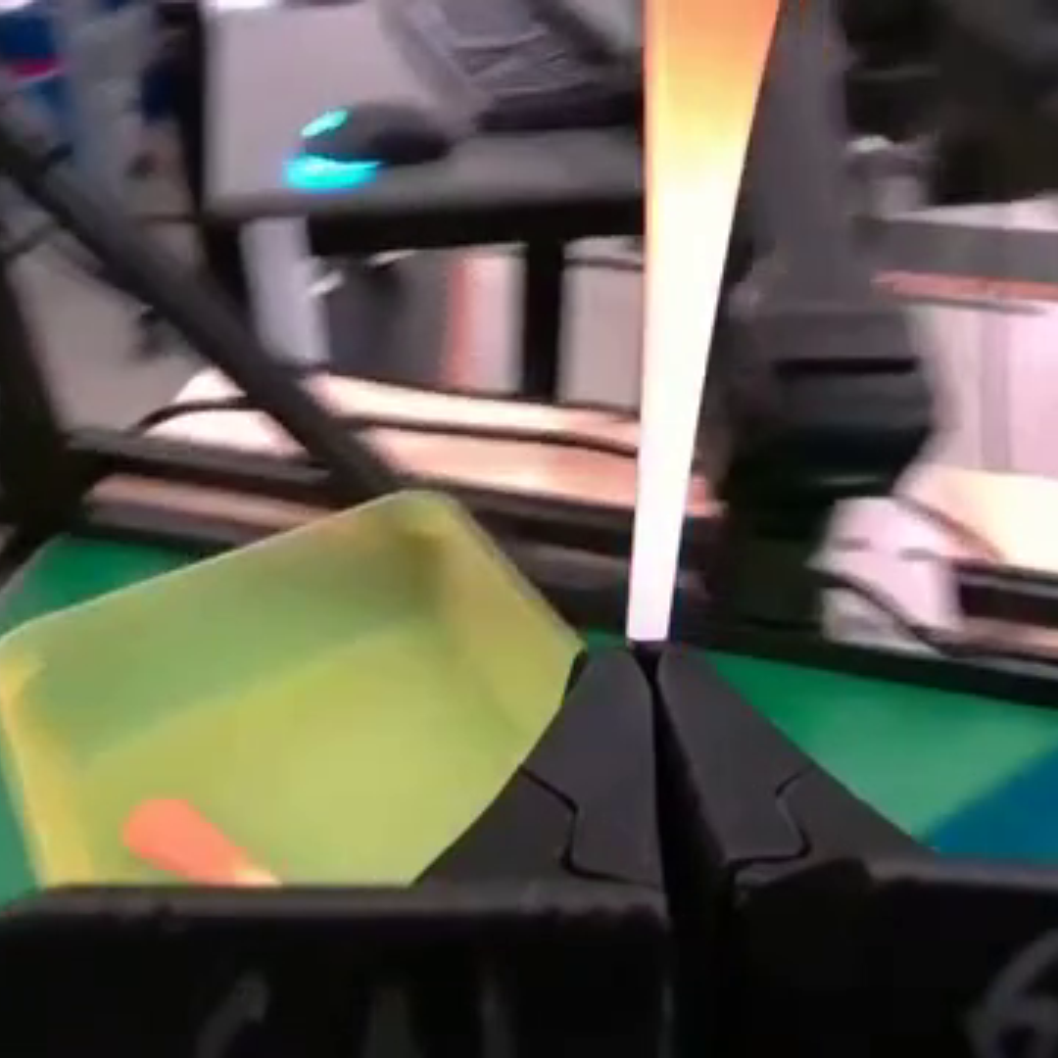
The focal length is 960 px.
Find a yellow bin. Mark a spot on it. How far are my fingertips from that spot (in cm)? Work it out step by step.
Where the fingertips would meet: at (615, 694), depth ≈ 10.9 cm
Yellow bin: at (312, 686), depth ≈ 41.0 cm
Forward = object depth - fingertip depth = 41.0 - 10.9 = 30.1 cm
Right of the fingertips ≈ -10.1 cm
Down from the fingertips ≈ 4.8 cm
Straight-line distance = √(forward² + right² + down²) = √(30.1² + (-10.1)² + 4.8²) = 32.1 cm
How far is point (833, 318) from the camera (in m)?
0.355
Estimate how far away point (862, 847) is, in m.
0.061
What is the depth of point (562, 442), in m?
0.536
